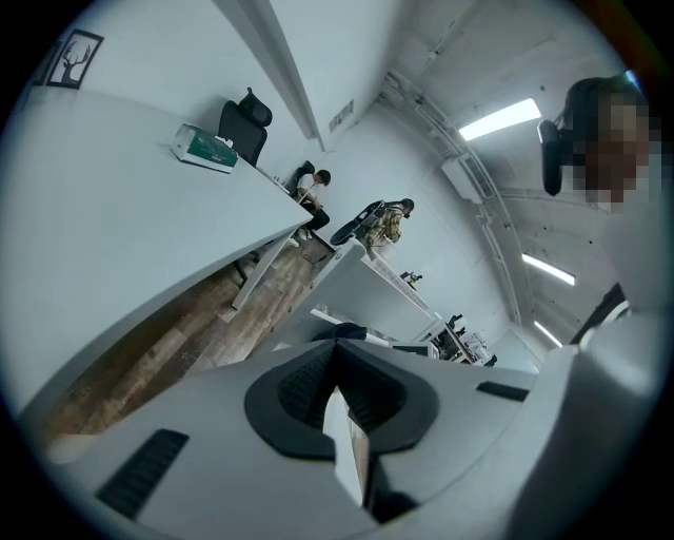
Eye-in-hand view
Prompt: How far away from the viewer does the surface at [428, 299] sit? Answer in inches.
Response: Roughly 137.0 inches.

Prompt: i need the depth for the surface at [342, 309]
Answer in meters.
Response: Its depth is about 0.266 meters.

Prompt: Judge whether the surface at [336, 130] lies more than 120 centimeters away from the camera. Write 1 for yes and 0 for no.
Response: 1

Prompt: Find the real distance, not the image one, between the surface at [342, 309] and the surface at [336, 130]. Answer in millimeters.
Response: Close to 2863 millimeters.

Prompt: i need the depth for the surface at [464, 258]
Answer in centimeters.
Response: The depth is 314.5 centimeters.

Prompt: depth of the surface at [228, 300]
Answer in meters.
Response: The depth is 0.874 meters.

